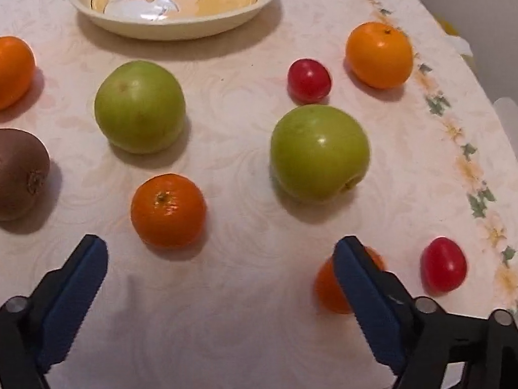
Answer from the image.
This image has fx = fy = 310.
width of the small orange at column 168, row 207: 4 cm
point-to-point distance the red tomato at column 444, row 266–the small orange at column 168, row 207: 16 cm
